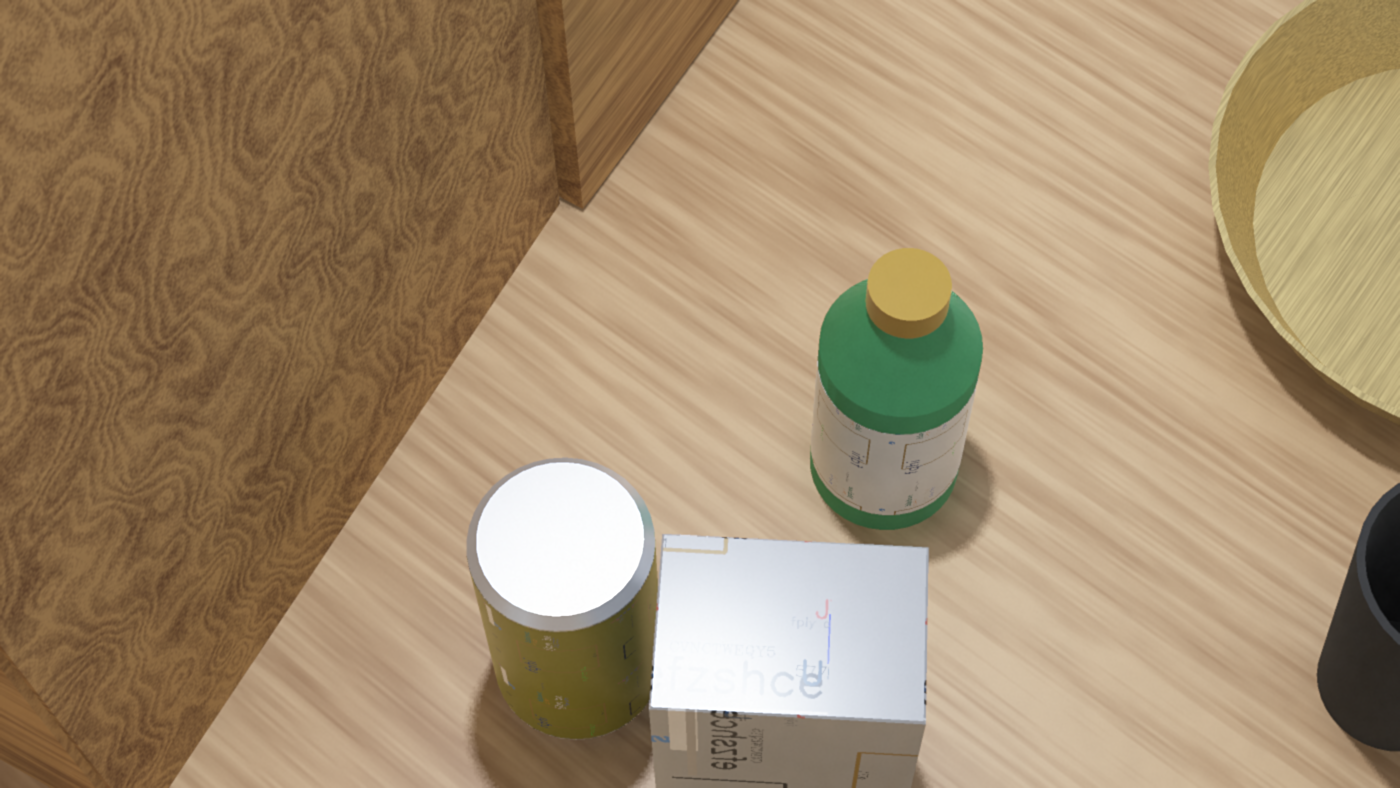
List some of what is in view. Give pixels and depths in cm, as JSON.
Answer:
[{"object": "box", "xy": [788, 664], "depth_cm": 72.1}, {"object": "can", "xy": [567, 595], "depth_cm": 77.9}]

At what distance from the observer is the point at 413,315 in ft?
2.935

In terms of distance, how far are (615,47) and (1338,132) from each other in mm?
327

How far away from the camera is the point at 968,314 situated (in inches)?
33.28

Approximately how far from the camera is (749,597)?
73.2cm

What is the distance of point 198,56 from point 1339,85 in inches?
22.24

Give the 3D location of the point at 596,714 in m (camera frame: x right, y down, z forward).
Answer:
(-0.039, 0.121, 0.857)

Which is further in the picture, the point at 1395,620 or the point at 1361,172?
the point at 1361,172

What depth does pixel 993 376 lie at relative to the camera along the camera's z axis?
0.955 m

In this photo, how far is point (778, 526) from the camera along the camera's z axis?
924 mm

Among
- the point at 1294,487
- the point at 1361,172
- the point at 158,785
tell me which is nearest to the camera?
the point at 158,785

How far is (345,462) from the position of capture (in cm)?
89.6

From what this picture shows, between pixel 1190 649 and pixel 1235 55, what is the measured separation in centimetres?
29.1

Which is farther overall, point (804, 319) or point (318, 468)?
point (804, 319)

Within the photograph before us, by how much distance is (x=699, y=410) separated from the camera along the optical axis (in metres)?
0.949

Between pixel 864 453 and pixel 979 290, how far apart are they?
5.51 inches

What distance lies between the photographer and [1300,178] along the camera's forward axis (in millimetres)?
995

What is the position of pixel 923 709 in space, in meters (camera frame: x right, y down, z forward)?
(0.070, 0.099, 0.714)
